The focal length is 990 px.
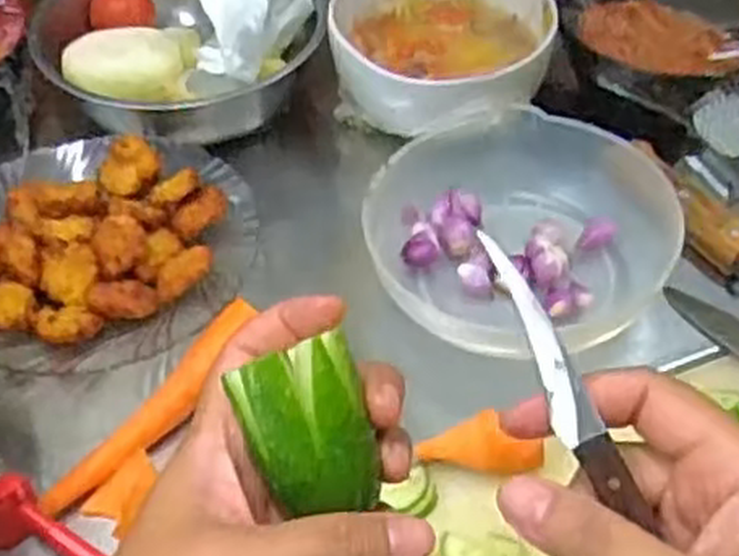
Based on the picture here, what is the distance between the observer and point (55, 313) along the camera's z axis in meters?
0.55

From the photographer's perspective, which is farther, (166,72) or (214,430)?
(166,72)

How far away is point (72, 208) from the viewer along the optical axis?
0.59m

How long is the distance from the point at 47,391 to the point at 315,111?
0.883ft

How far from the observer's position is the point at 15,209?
1.959 feet

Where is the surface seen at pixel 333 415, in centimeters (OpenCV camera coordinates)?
(-1.0, 3.8, 27.5)

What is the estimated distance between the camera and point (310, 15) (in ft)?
2.24

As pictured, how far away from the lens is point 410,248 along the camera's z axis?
586 mm

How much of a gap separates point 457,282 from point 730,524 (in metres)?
0.34

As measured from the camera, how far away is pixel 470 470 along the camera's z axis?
1.636ft

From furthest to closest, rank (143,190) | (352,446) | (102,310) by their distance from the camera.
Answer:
(143,190) > (102,310) > (352,446)

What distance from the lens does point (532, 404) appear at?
0.28 m

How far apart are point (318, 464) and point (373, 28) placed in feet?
1.55

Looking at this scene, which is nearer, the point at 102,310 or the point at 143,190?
the point at 102,310

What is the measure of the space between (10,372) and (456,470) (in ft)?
0.86

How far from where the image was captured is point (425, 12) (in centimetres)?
69.8

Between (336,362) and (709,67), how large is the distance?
1.517 ft

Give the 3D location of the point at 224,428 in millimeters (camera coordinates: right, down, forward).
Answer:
(-42, 44, 286)

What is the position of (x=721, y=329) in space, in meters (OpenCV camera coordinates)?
(0.198, 0.029, 0.555)

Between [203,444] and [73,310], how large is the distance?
299mm

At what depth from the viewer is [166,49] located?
0.70 meters

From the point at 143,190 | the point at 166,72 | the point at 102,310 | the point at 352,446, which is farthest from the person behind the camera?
the point at 166,72

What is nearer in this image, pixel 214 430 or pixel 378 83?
pixel 214 430
